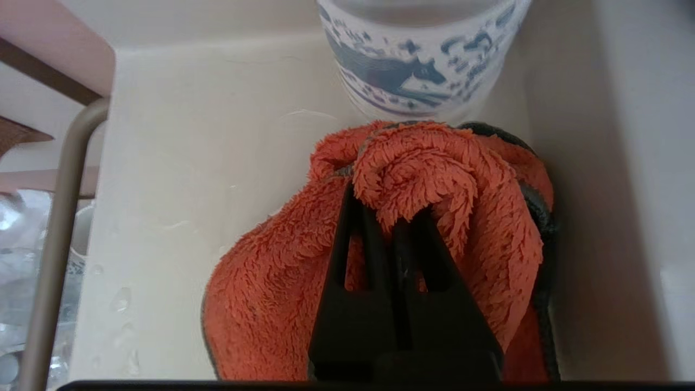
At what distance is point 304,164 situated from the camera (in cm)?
17.7

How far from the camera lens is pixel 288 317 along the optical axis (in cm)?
12.0

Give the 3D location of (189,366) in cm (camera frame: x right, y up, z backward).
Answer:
(-7.3, -7.7, -16.2)

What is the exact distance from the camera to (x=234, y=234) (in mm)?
174

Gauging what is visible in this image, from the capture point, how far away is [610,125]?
0.370 ft

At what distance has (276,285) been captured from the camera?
0.395 feet

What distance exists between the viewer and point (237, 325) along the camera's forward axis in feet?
0.391

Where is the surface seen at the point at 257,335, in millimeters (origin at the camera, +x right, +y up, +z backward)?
(-30, -45, -118)

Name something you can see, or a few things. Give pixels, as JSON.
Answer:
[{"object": "towel", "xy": [429, 179]}]

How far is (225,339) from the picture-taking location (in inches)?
4.76

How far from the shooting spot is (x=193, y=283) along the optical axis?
6.74 inches
